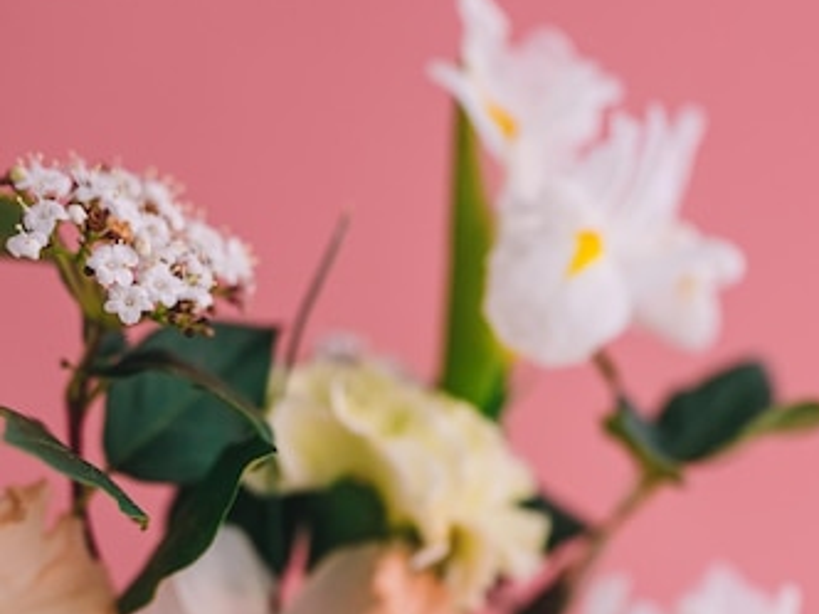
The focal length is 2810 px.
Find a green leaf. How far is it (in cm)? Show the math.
Position in the image: (469, 284)
Edges: (460, 109), (484, 413)
Apparent size = sqrt((484 - 460)^2 + (413 - 109)^2) = 305 px
Physical size: about 6.1 cm
Depth = focal length * physical size / apparent size = 2810 * 6.1 / 305 = 56.2 cm
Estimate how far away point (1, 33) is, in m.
0.700
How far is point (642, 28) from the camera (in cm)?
77.7
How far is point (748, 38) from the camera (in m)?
0.788
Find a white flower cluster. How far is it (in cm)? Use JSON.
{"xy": [580, 198], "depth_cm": 53.3}
